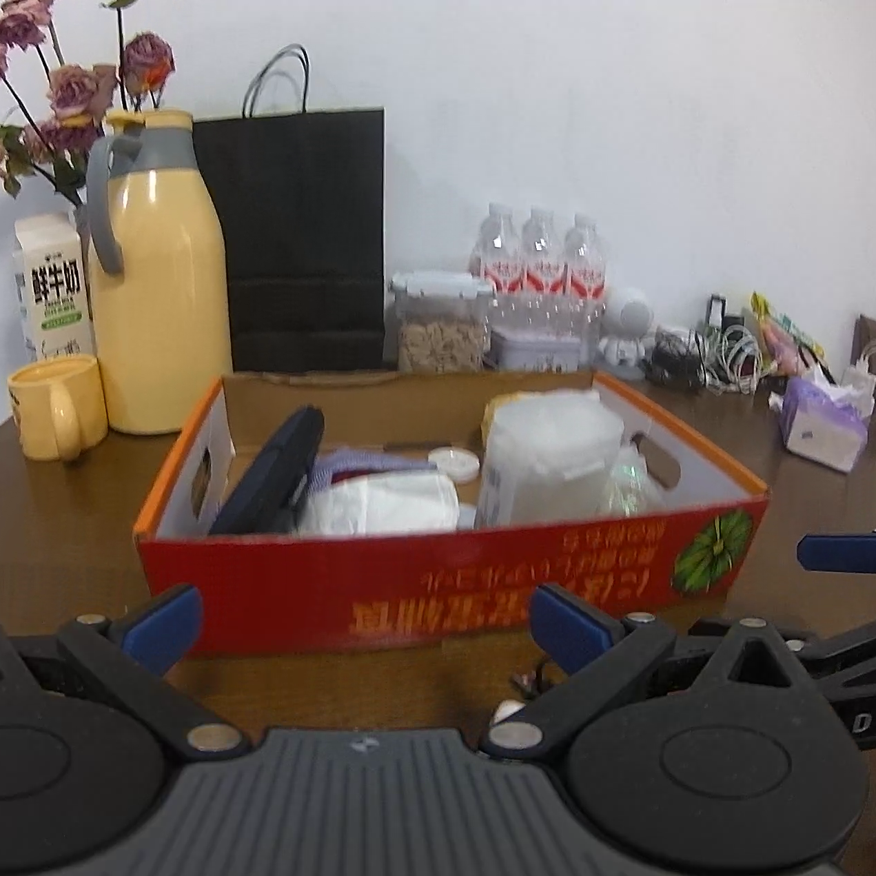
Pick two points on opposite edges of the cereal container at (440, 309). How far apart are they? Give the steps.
True span ≈ 9.9 cm
Edges: (399, 321), (485, 321)
Span in the image = 485 - 399 = 86 px
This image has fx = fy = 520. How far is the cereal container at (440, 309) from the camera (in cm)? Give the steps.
Distance from the camera = focal length * true span / span in the image = 520 * 9.9 / 86 = 59.9 cm
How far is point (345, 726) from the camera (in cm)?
19.4
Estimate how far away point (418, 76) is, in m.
0.539
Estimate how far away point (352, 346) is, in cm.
58.3
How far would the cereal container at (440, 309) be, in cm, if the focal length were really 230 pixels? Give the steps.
Distance from the camera = focal length * true span / span in the image = 230 * 9.9 / 86 = 26.5 cm
